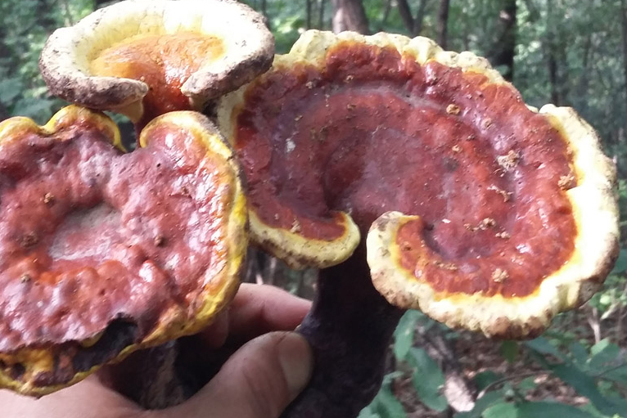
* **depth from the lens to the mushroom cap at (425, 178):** 24.0 cm
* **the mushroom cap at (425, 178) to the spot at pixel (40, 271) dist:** 11.0 cm
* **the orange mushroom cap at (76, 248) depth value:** 20.7 cm
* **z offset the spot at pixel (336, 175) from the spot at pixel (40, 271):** 4.5 cm
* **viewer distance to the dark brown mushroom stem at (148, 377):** 25.4 cm
